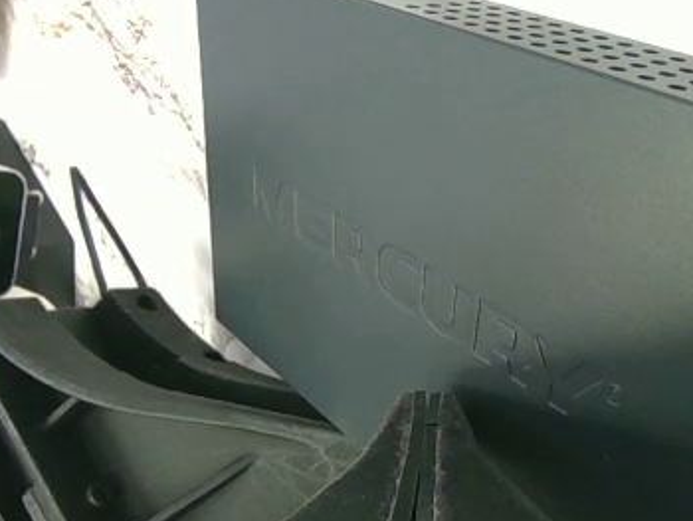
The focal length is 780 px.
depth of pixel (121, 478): 21 centimeters
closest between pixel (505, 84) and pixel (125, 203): pixel (505, 84)
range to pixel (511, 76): 11 centimeters
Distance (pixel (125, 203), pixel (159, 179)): 4 centimeters
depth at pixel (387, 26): 14 centimeters
